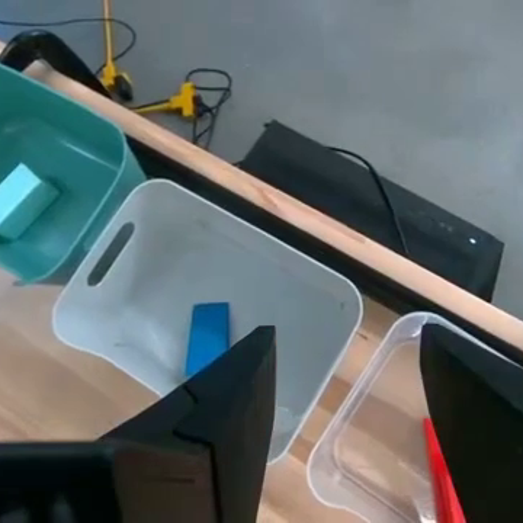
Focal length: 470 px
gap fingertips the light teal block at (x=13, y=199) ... 16 in
